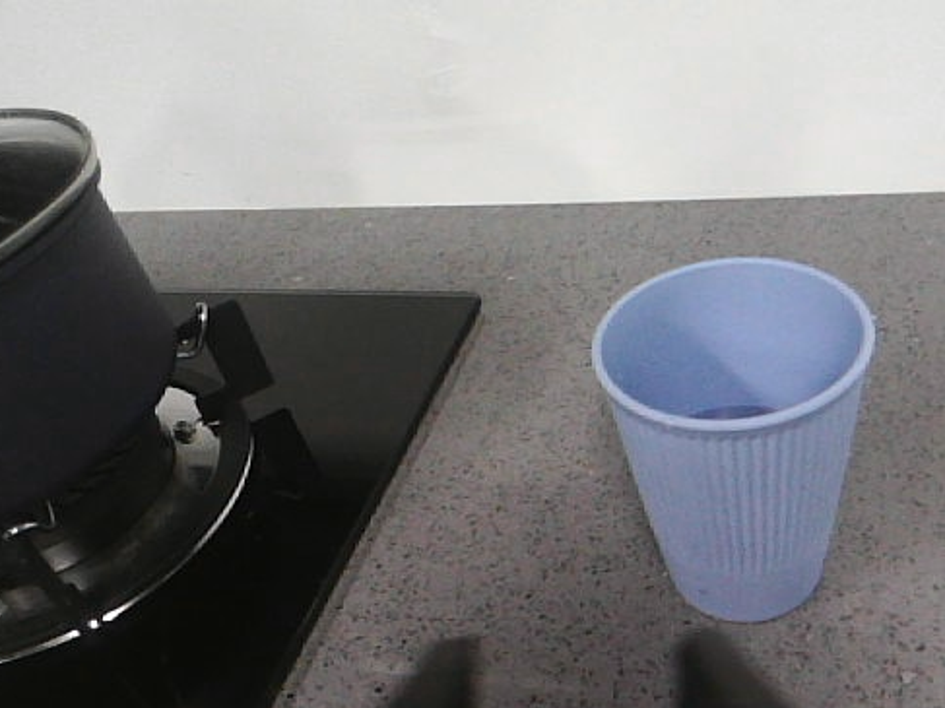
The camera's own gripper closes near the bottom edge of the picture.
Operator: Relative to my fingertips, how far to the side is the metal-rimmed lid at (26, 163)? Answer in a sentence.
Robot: In the left-right direction, the metal-rimmed lid at (26, 163) is displaced from the claw by 20.5 cm left.
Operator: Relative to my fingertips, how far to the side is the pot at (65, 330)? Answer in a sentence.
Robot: In the left-right direction, the pot at (65, 330) is displaced from the claw by 17.7 cm left.
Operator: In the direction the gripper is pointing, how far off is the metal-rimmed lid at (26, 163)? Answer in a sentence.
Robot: Along the gripper's pointing direction, the metal-rimmed lid at (26, 163) lies ahead of the fingertips by 26.8 cm.
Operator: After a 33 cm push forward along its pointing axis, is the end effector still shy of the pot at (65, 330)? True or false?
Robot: False.
